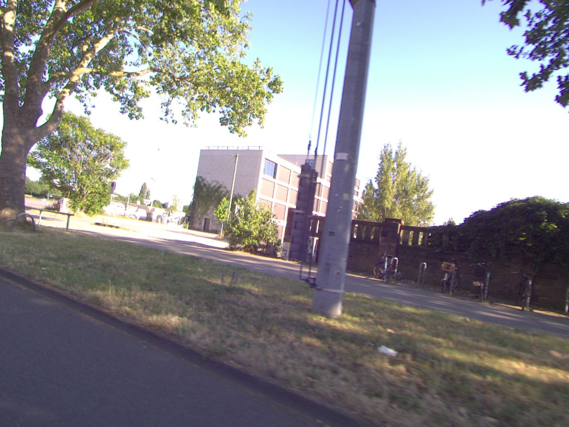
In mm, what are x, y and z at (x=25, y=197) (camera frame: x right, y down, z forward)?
(-9692, -582, 13280)

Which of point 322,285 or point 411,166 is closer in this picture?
point 322,285

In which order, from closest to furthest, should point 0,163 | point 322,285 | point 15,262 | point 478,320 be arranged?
point 322,285, point 15,262, point 478,320, point 0,163

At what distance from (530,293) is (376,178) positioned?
18705 millimetres

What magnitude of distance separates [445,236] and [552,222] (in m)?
3.41

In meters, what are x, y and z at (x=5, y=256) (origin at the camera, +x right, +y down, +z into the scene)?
(-5.54, 0.83, 7.04)

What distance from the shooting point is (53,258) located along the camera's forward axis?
761 cm

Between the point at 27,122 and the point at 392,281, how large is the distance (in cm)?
1481

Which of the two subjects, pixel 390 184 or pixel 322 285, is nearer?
pixel 322 285

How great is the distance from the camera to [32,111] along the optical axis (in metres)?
13.4

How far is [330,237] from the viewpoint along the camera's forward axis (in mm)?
6097

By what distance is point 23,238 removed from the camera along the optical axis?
1021 cm

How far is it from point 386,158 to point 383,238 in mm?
14017

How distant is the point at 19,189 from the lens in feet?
42.7

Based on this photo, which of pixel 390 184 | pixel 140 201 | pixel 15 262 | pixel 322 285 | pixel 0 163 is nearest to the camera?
pixel 322 285

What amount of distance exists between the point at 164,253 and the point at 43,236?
13.5 feet

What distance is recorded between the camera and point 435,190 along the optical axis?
25.8 metres

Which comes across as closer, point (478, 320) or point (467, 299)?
point (478, 320)

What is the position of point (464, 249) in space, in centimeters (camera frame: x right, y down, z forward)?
(683, 131, 1315)

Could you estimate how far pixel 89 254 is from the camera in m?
9.17

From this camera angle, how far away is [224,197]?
61605 mm

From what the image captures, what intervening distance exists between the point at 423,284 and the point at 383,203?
14.0 meters

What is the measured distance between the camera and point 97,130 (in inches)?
1361
